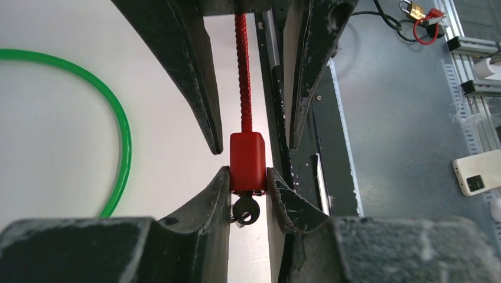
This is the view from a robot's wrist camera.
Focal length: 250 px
does the red lock located at column 247, row 158 fall within 4 centimeters of gripper tips
yes

